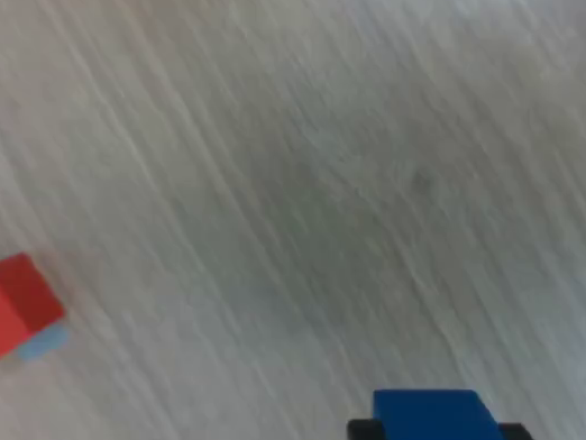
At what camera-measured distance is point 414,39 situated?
0.675 ft

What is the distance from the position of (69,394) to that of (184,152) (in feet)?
0.315

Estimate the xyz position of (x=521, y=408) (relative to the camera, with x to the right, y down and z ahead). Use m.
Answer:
(0.074, 0.061, 0.222)

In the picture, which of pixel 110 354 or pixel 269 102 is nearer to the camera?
pixel 269 102

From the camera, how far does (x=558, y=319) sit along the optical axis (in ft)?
0.707

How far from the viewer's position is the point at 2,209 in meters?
0.233

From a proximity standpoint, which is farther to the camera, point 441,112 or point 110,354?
point 110,354

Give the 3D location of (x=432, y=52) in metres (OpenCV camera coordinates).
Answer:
(0.042, -0.050, 0.206)

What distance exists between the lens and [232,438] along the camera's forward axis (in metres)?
0.237

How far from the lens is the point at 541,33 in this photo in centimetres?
20.1

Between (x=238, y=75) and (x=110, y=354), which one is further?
(x=110, y=354)

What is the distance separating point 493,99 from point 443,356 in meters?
0.083

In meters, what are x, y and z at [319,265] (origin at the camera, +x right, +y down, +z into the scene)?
(0.009, 0.015, 0.222)

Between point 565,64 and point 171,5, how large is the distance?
4.70 inches

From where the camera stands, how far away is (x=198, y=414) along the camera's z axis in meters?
0.237

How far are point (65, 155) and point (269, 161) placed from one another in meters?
0.067

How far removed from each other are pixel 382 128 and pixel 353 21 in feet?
0.108

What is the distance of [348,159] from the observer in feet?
0.704

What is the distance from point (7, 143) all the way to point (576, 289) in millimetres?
188

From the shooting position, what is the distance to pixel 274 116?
215mm

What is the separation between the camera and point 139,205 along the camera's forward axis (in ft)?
0.743
